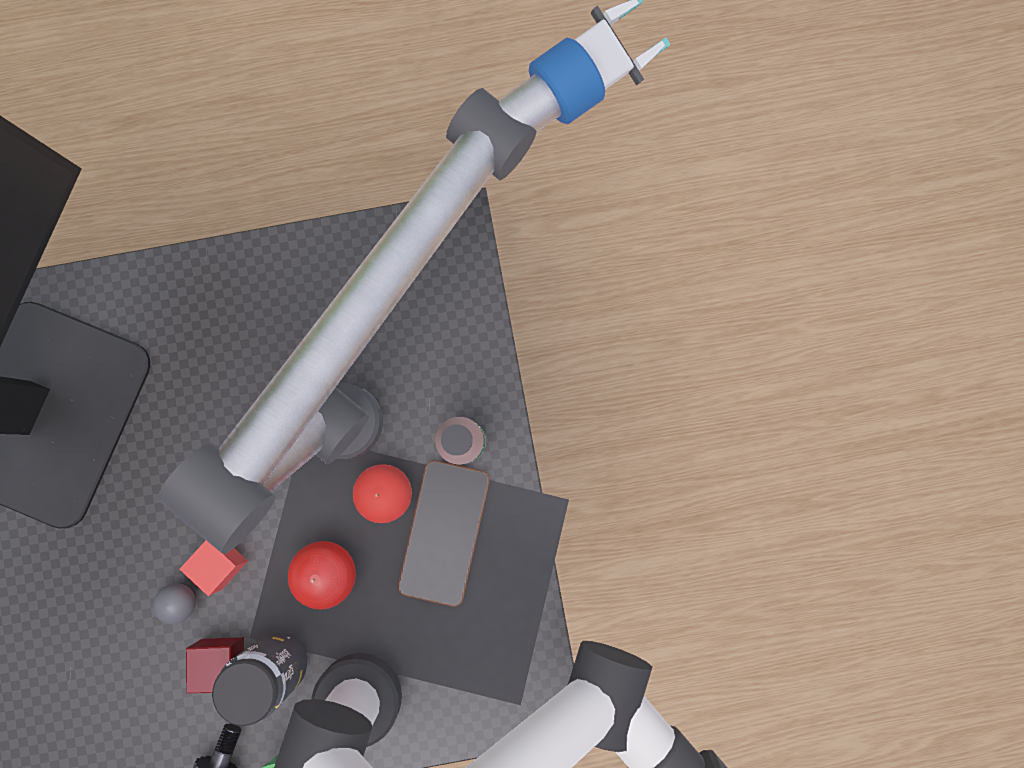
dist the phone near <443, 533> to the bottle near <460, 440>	16.2cm
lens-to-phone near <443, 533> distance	93.6cm
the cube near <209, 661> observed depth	89.0cm
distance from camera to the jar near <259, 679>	81.4cm
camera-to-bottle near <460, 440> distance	81.9cm
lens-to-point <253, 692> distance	81.3cm
